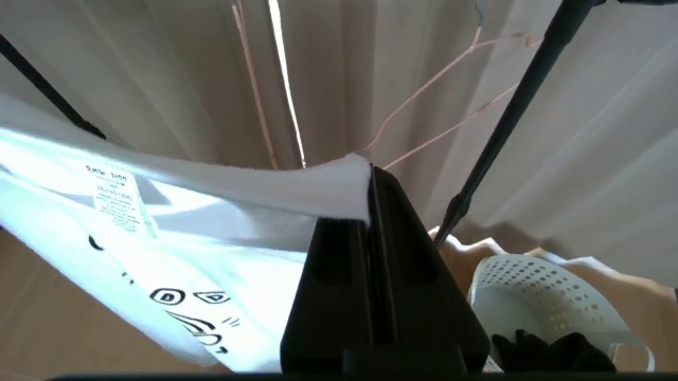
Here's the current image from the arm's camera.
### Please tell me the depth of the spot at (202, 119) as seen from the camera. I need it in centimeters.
About 101.9 centimeters

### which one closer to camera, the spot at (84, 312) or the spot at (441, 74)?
The spot at (441, 74)

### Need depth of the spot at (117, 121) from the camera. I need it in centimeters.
About 113.4 centimeters

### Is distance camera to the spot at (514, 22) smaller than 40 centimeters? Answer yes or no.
No

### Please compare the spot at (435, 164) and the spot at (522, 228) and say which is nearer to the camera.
The spot at (435, 164)

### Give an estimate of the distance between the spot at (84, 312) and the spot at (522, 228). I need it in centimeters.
About 165.9 centimeters

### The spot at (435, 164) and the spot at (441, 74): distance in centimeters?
About 27.8 centimeters

